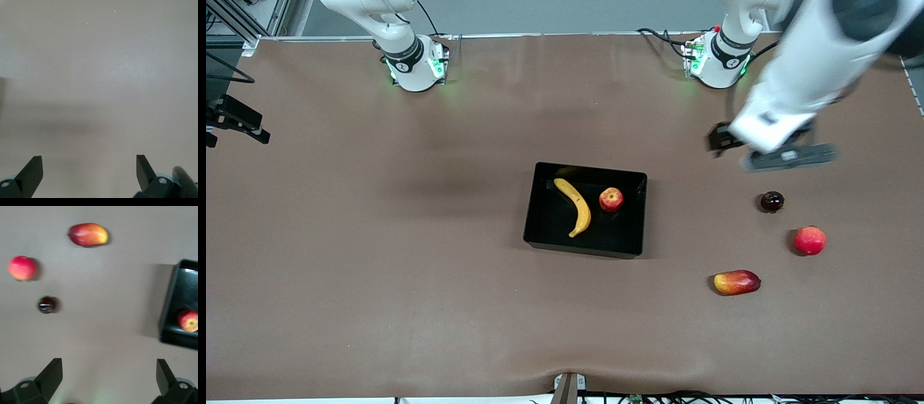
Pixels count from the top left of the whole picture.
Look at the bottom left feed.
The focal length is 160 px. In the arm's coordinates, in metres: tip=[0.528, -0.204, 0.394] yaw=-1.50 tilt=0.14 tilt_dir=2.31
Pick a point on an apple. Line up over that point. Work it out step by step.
Apple: at (189, 320)
Where the gripper would land: (129, 304)
Error right in the picture: about 0.186 m
Error up in the picture: about -0.039 m
Picture right, in the arm's axes = (cos(yaw), sin(yaw)) = (cos(-1.50), sin(-1.50)) = (0.071, -0.997)
Picture up, in the arm's axes = (-sin(yaw), cos(yaw)) = (0.997, 0.071)
Move = error right * picture right + error up * picture up = 0.186 * (0.071, -0.997) + (-0.039) * (0.997, 0.071) = (-0.026, -0.188) m
New position = tip + move = (0.528, -0.204) + (-0.026, -0.188) = (0.502, -0.392) m
Length of the move = sqrt((-0.026)^2 + (-0.188)^2) = 0.190 m
Lined up before the move (within 0.02 m)? 0.190 >= 0.02, so no
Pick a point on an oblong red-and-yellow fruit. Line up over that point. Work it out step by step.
Oblong red-and-yellow fruit: at (88, 234)
Where the gripper would land: (129, 304)
Error right in the picture: about -0.116 m
Error up in the picture: about 0.219 m
Picture right, in the arm's axes = (cos(yaw), sin(yaw)) = (cos(-1.50), sin(-1.50)) = (0.071, -0.997)
Picture up, in the arm's axes = (-sin(yaw), cos(yaw)) = (0.997, 0.071)
Move = error right * picture right + error up * picture up = -0.116 * (0.071, -0.997) + 0.219 * (0.997, 0.071) = (0.210, 0.131) m
New position = tip + move = (0.528, -0.204) + (0.210, 0.131) = (0.738, -0.073) m
Length of the move = sqrt(0.210^2 + 0.131^2) = 0.248 m
Lined up before the move (within 0.02 m)? 0.248 >= 0.02, so no
